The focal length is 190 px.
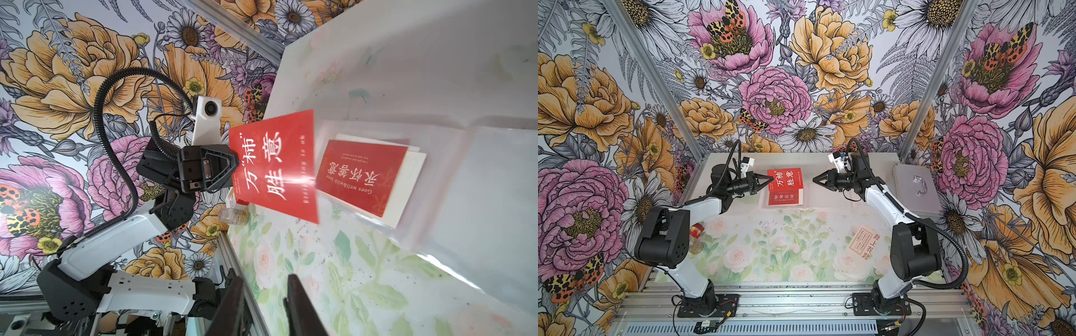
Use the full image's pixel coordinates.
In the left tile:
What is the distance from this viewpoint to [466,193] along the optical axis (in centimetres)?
20.0

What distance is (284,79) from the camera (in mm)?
622

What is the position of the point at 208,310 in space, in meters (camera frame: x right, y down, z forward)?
(-0.141, 0.320, 0.479)

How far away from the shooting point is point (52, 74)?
49.5 centimetres

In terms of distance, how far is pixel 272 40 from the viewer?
2.194ft

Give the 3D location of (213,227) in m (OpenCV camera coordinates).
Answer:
(-0.219, 0.210, 0.812)

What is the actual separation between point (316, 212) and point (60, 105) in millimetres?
732

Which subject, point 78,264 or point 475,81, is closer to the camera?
point 475,81

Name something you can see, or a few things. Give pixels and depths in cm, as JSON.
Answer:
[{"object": "cream card", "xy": [409, 186], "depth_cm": 23.8}]

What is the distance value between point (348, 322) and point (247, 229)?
1.265ft

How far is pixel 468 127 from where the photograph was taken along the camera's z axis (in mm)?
216

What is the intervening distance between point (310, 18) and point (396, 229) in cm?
54.4

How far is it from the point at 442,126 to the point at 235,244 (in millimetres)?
627

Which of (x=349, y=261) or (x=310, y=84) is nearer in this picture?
(x=349, y=261)

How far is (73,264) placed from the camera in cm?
32.6

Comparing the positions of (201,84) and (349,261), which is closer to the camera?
(349,261)

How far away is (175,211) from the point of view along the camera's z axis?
356 mm

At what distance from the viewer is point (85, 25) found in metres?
0.500
